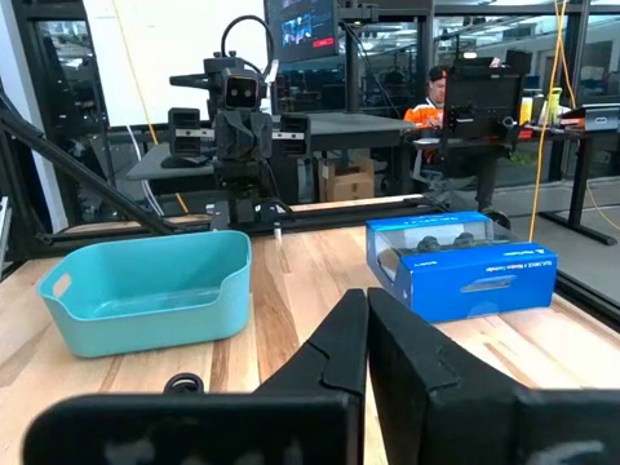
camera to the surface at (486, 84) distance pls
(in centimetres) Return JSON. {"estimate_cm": 218.4}
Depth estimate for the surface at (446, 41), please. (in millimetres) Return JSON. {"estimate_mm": 3549}
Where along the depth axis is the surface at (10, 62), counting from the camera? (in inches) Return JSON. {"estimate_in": 121.7}
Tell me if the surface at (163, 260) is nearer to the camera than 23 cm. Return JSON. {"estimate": false}
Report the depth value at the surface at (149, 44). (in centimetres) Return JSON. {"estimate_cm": 281.1}
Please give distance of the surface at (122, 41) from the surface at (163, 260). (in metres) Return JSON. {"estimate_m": 2.837}
